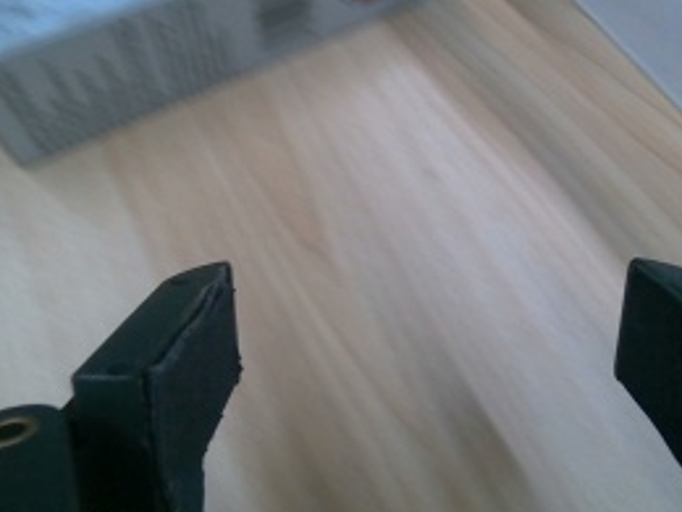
Query: Calculate the distance from the spot at pixel (x=302, y=190) to the spot at pixel (x=74, y=337). Report lengths in centimeters.
Result: 6.7 cm.
Query: How far is the spot at pixel (x=263, y=311) located from the spot at pixel (x=329, y=3)? Report lengths in centimeters.
Result: 9.7 cm.
Query: Please tell me the depth of the spot at pixel (x=528, y=11) as seen from the camera. Report lengths in centimeters.
Result: 19.3 cm.
Query: How far is the spot at pixel (x=43, y=19) to the spot at pixel (x=40, y=171)? Report lengths in centimeters.
Result: 4.1 cm.
